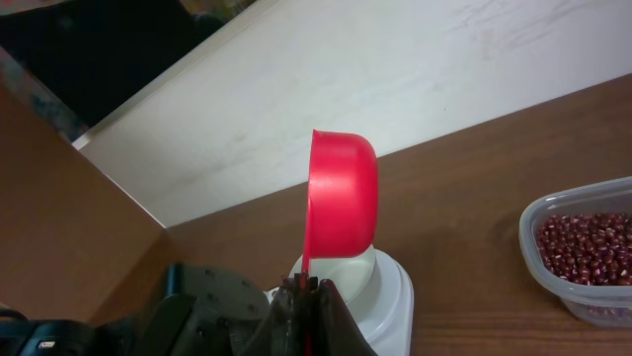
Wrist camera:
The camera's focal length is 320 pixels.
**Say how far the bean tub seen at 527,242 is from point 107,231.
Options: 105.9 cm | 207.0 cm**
105.9 cm

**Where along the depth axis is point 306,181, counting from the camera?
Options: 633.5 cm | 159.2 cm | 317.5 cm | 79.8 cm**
79.8 cm

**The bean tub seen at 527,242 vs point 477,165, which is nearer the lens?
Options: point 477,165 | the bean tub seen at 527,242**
the bean tub seen at 527,242

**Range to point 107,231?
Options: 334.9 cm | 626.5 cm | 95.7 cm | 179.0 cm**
95.7 cm

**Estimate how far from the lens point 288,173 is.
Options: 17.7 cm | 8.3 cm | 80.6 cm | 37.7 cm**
80.6 cm

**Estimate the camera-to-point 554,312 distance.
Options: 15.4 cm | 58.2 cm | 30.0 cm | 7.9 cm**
30.0 cm

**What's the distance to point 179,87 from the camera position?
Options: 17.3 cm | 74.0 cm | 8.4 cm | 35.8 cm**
74.0 cm

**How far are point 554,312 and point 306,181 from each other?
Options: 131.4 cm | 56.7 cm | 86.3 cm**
56.7 cm

